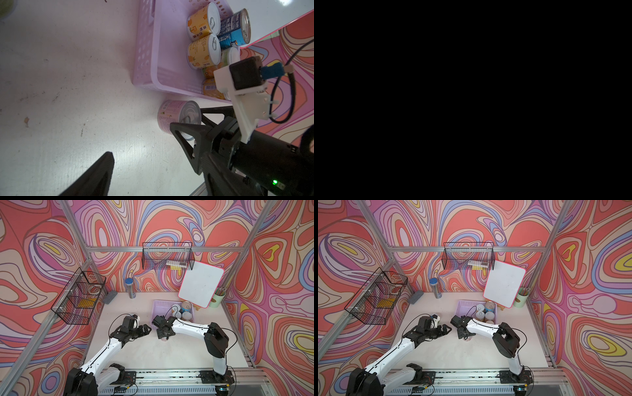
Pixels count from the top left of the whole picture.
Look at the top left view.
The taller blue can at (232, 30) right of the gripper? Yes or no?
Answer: yes
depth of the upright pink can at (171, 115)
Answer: about 0.215 m
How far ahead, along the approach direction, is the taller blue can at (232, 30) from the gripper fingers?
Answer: about 0.272 m
